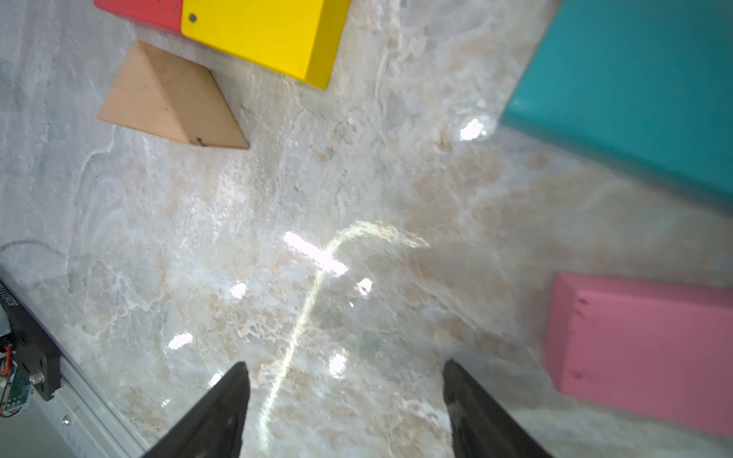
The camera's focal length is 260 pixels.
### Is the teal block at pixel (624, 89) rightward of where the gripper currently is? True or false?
True.

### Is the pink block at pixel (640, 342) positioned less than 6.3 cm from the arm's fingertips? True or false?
False.

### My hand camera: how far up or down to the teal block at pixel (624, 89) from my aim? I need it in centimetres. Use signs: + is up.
8.8

